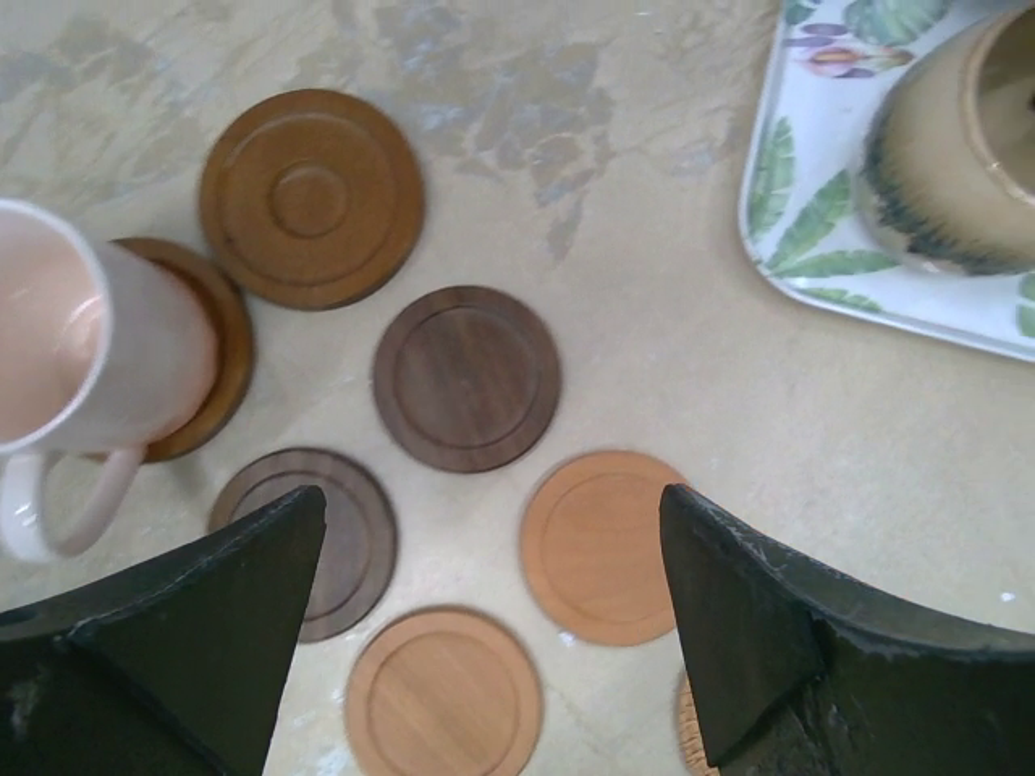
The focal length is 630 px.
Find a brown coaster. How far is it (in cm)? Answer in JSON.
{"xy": [311, 178], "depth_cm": 30.6}
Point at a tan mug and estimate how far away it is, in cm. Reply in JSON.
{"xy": [946, 177], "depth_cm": 22.8}
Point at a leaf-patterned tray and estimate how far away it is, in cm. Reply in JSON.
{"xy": [843, 52], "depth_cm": 31.6}
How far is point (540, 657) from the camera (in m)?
0.294
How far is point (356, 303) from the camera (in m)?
0.309
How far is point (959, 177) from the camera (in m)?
0.224
